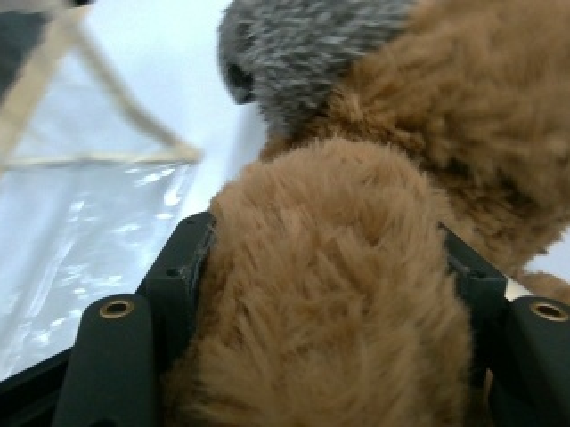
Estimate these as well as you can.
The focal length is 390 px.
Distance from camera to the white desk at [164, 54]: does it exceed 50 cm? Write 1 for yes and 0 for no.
0
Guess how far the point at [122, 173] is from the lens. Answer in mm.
The point at [122, 173] sits about 302 mm away.
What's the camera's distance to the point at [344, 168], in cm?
Approximately 9.1 cm.
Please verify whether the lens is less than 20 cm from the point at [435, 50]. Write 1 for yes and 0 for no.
1
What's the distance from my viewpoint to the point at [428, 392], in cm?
Looks like 6.6 cm.
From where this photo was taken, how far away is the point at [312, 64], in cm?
About 11.7 cm.
